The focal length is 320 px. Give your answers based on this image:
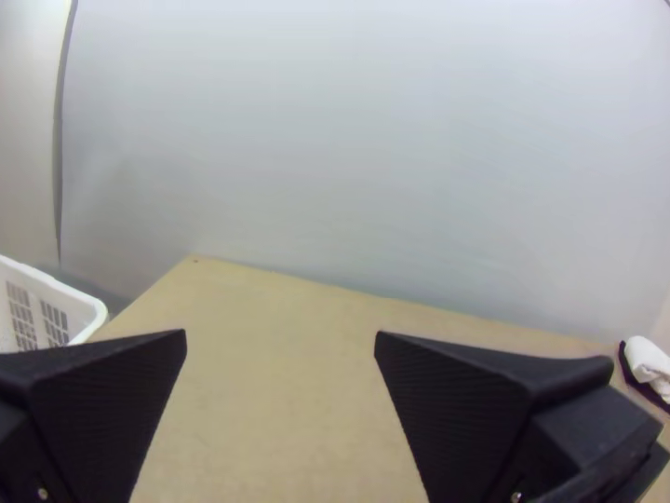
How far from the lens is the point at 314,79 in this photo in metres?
0.499

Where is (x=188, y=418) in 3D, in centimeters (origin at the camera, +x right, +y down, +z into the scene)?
(-13.4, 16.1, 25.3)

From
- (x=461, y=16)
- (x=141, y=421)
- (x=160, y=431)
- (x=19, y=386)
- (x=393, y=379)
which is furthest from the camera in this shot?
(x=461, y=16)

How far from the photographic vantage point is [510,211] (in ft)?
1.894

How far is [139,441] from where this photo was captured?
0.203 feet

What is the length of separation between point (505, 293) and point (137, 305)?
698 millimetres

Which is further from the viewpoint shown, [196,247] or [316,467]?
[196,247]

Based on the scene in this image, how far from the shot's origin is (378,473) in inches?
9.71

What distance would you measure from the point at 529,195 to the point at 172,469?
712 millimetres

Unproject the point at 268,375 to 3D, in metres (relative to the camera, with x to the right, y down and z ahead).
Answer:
(-0.073, 0.143, 0.343)

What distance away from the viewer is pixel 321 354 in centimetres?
40.3

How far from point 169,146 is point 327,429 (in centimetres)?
54.1

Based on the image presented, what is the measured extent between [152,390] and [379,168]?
52.9 centimetres

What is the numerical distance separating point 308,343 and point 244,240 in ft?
0.836

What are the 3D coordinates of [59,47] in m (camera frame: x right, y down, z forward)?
(-0.620, -0.503, 0.426)

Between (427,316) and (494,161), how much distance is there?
12.52 inches

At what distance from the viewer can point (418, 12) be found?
456 mm

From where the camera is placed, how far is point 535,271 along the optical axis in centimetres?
61.5

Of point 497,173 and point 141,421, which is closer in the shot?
point 141,421

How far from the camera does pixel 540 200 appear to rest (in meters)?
0.570

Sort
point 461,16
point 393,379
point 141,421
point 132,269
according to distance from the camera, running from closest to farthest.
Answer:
point 141,421
point 393,379
point 461,16
point 132,269

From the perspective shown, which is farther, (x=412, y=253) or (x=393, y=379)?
(x=412, y=253)

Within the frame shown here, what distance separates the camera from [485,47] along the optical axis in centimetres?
47.4
